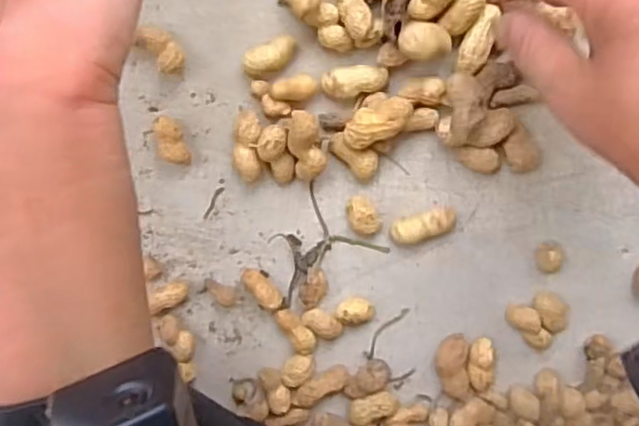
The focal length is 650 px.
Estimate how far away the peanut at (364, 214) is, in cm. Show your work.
Endpoints: (363, 196), (363, 237)
True size: about 2.3 cm
Size in the image = 237 - 196 = 41 px
Depth = focal length * true size / size in the image = 650 * 2.3 / 41 = 36.5 cm
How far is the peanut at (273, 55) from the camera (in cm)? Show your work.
Endpoints: (243, 70), (297, 46)
True size: about 3.1 cm
Size in the image = sqrt((297 - 243)^2 + (70 - 46)^2) = 59 px
Depth = focal length * true size / size in the image = 650 * 3.1 / 59 = 34.2 cm
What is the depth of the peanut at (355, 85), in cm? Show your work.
Endpoints: (321, 88), (388, 78)
True size: about 3.6 cm
Size in the image = sqrt((388 - 321)^2 + (88 - 78)^2) = 68 px
Depth = focal length * true size / size in the image = 650 * 3.6 / 68 = 34.4 cm
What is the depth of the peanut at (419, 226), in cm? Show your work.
Endpoints: (390, 238), (457, 215)
True size: about 3.9 cm
Size in the image = sqrt((457 - 390)^2 + (238 - 215)^2) = 71 px
Depth = focal length * true size / size in the image = 650 * 3.9 / 71 = 35.7 cm
